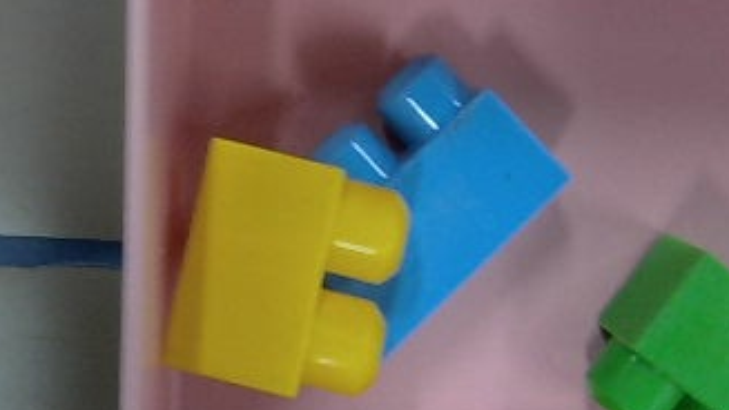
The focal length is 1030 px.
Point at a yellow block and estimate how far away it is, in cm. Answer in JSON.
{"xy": [282, 221], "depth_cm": 27.7}
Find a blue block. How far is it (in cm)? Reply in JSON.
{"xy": [469, 168], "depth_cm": 30.9}
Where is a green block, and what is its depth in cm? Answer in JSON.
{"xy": [703, 350], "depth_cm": 31.3}
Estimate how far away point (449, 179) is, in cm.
30.9
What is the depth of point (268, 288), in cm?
27.6
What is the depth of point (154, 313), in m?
0.26
